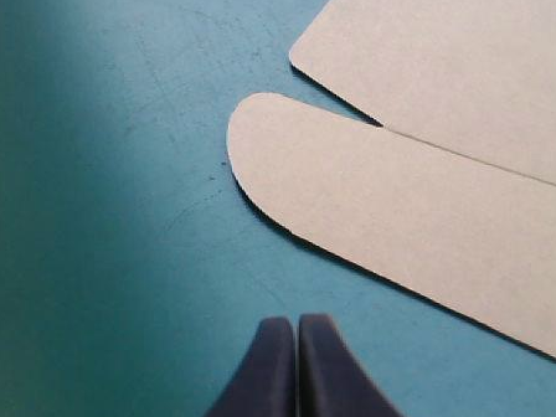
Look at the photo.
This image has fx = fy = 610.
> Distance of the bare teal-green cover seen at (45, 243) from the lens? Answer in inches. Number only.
14.0
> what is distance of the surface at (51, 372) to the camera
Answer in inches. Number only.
11.8
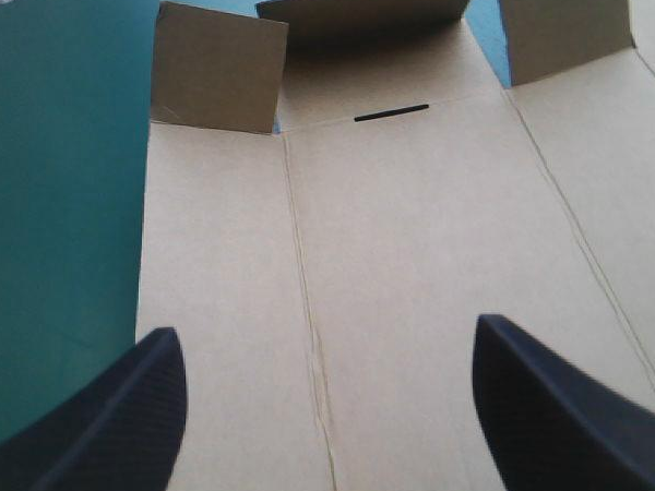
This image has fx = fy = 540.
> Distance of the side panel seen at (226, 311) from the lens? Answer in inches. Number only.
13.5
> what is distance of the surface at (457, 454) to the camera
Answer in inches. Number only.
11.2
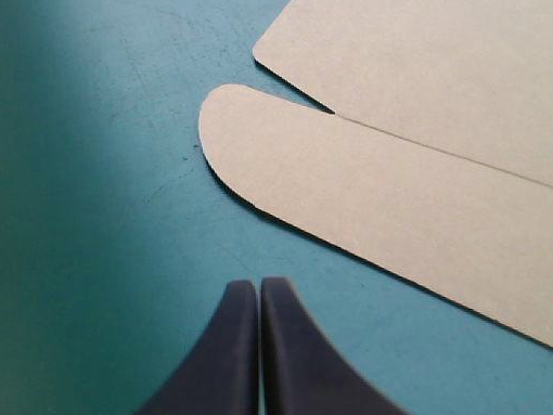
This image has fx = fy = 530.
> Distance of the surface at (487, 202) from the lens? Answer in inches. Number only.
12.9
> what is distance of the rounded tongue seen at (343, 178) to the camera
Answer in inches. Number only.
13.7
